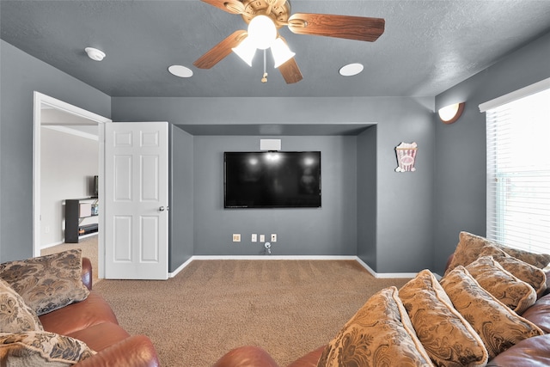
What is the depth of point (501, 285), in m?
1.04
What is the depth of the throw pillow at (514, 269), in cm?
118.4
